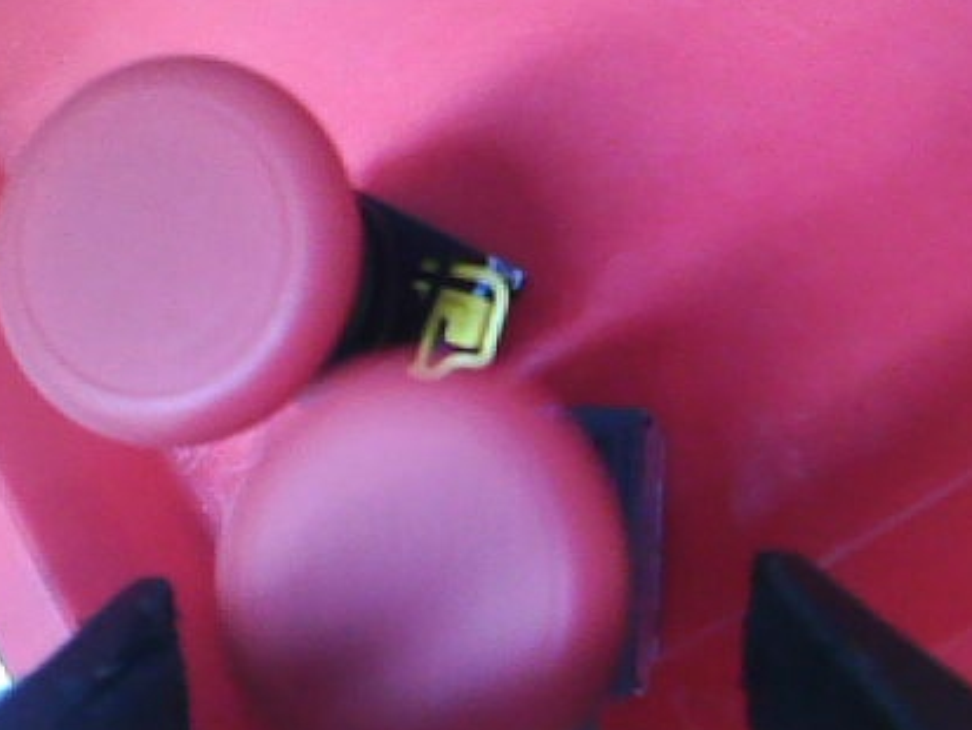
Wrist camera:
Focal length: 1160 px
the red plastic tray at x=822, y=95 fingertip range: 0.102m
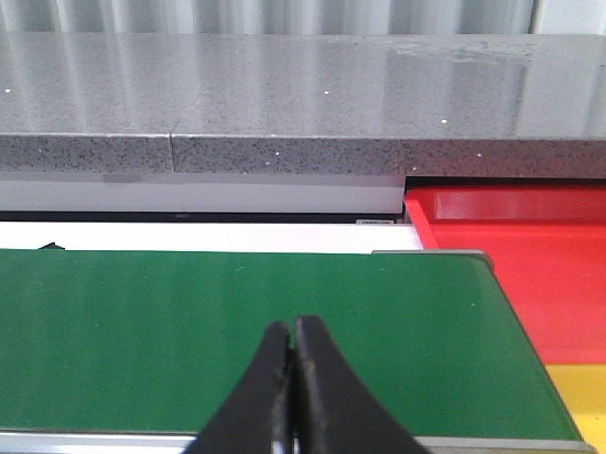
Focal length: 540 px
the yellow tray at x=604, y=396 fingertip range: 0.289m
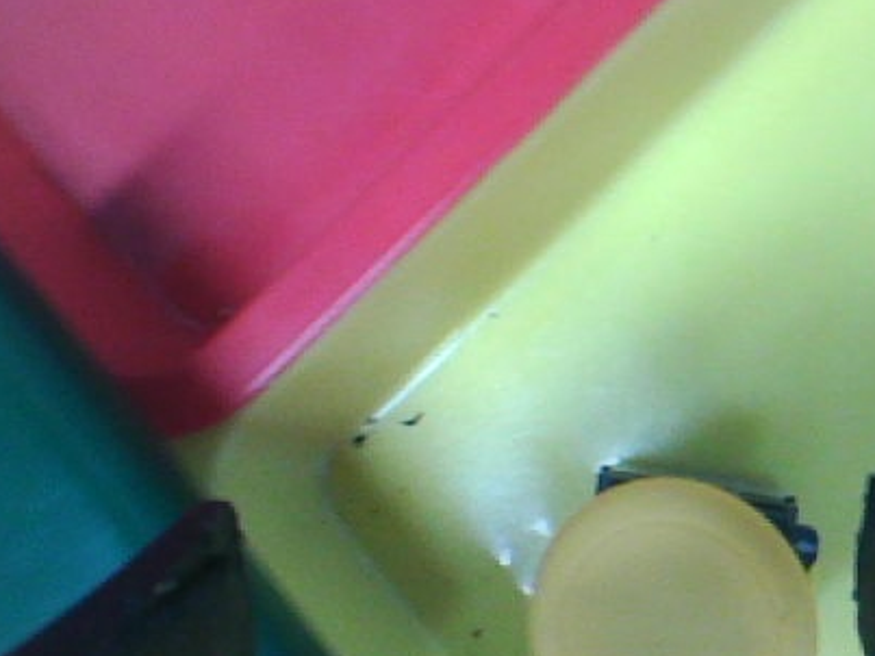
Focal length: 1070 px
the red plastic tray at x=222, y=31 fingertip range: 0.176m
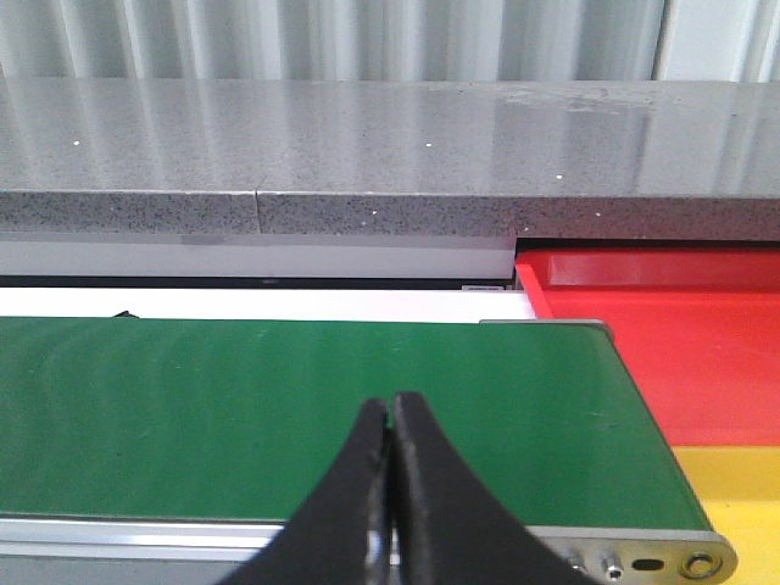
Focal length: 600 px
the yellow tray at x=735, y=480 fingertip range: 0.288m
